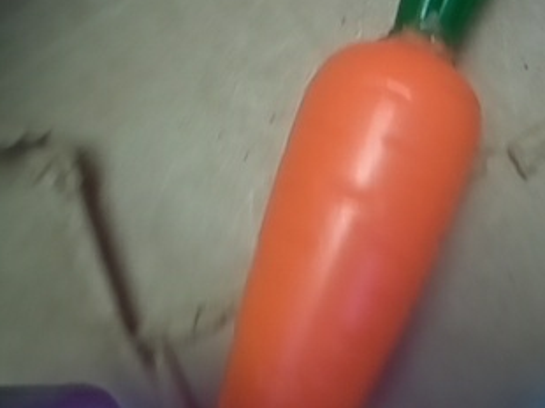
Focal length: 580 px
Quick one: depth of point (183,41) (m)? Close to 0.114 m.
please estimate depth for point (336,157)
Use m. Looks like 0.087 m.
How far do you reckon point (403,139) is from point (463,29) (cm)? Looks like 2.6 cm.
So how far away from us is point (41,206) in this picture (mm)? About 114 mm from the camera.
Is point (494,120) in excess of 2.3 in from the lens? yep
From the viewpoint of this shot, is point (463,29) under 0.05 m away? nope
